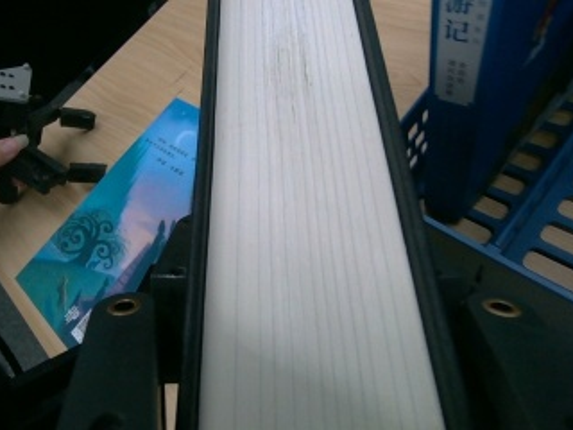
[request] So how far away from us is the blue volume seen at (473, 99) in this picture? Measure in centimetres. Leave out the unit.
[reply] 19.4
[request] The spot at (101, 153) or the spot at (362, 330): which one is farther away from the camera?
[reply] spot at (101, 153)
[request] What's the distance from my viewpoint to the spot at (115, 115)? Measure in centimetres. Leave out the unit.
[reply] 47.8
